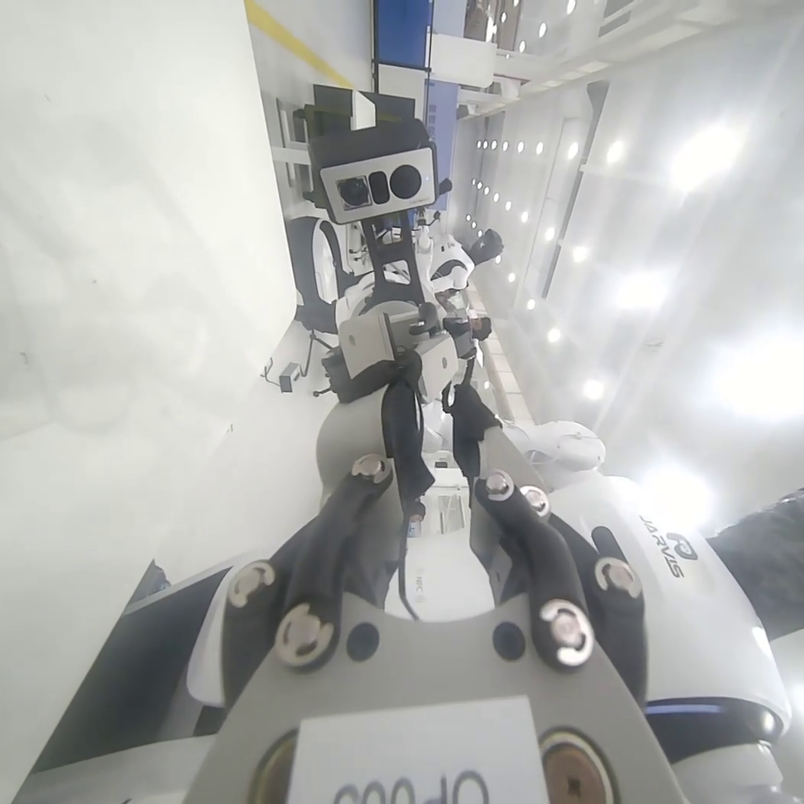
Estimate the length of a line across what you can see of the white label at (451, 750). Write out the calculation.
Actual size ≈ 3.1 cm
Edges: (297, 750), (538, 750)
Size in the image = 538 - 297 = 241 px
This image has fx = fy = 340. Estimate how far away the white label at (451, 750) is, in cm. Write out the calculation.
Depth = focal length · actual size / size in the image = 340 · 3.1 / 241 = 4.4 cm
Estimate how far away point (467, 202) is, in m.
6.641
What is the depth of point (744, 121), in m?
3.650
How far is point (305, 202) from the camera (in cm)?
265.3
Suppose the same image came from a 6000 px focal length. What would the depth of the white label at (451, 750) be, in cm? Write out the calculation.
Depth = focal length · actual size / size in the image = 6000 · 3.1 / 241 = 77.2 cm
